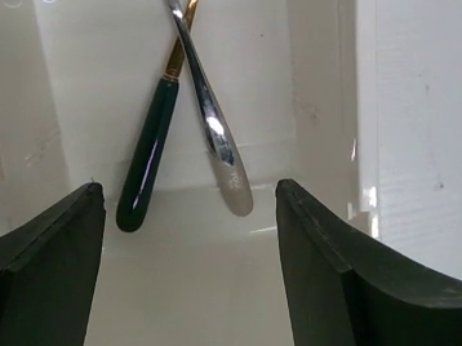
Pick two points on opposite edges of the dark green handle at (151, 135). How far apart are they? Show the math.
Physical size ≈ 8.3 cm
Endpoints: (126, 231), (166, 79)
Size in pixels = sqrt((166 - 126)^2 + (231 - 79)^2) = 157 px
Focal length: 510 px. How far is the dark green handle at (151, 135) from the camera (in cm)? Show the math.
Distance = focal length * physical size / size in pixels = 510 * 8.3 / 157 = 27.0 cm
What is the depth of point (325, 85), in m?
0.206
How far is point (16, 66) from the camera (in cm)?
21.6
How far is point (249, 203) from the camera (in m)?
0.276
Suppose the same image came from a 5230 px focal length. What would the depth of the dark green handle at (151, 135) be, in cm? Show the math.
Distance = focal length * physical size / size in pixels = 5230 * 8.3 / 157 = 276.5 cm
